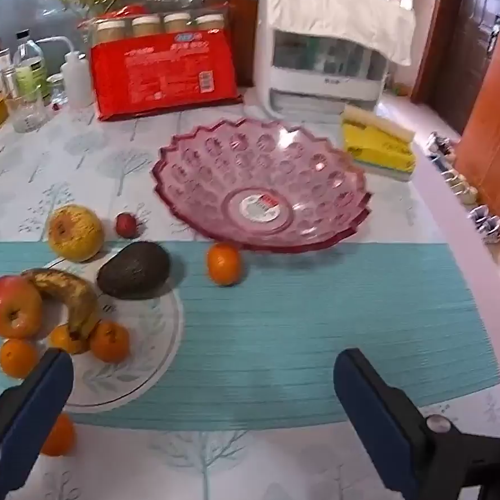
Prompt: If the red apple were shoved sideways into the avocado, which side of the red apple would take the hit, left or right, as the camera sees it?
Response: right

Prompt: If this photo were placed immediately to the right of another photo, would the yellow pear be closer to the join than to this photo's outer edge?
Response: yes

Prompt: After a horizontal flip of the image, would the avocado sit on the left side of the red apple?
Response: yes

